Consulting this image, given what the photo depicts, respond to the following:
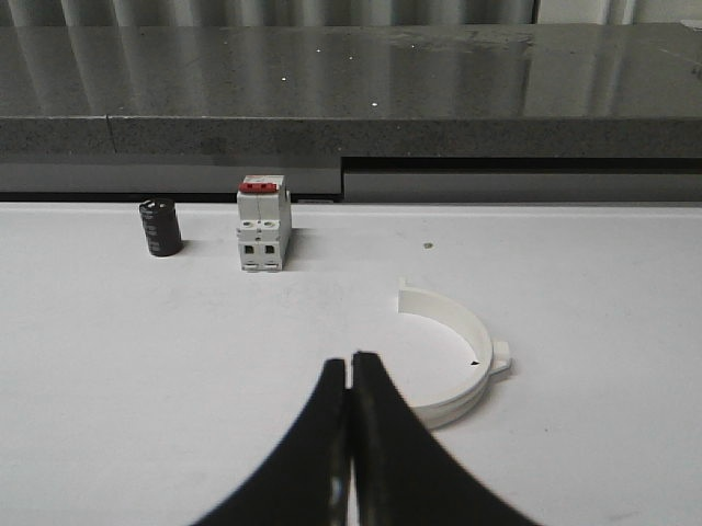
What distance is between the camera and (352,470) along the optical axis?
9.3 cm

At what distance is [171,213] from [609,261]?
39.0 cm

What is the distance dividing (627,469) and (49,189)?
0.599m

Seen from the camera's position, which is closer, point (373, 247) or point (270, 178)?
point (270, 178)

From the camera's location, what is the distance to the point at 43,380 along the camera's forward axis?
0.360 metres

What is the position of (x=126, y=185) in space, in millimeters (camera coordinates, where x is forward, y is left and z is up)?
(584, 237, 70)

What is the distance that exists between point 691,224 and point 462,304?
0.906 ft

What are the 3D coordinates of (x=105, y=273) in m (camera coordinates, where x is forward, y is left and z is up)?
(0.472, 0.210, -0.020)

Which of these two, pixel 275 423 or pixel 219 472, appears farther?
pixel 275 423

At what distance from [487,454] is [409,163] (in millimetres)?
342

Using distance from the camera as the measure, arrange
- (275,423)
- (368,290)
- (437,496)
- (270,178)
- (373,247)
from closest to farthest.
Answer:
(437,496) → (275,423) → (368,290) → (270,178) → (373,247)

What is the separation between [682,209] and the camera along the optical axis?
0.561 meters

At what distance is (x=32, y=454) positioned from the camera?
31.0 centimetres

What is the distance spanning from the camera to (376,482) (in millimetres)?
72

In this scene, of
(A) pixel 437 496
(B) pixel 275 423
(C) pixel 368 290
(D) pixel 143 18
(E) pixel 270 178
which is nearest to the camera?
(A) pixel 437 496

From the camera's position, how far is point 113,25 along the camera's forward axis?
1065mm

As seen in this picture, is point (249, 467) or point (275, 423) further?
point (275, 423)

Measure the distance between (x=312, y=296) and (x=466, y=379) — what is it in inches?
6.01

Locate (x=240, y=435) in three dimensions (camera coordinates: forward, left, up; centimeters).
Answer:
(31.8, 6.3, -10.9)

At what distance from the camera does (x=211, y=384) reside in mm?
355

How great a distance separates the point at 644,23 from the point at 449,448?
0.988 meters

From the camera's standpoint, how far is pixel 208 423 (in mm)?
327

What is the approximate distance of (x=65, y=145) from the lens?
544 millimetres
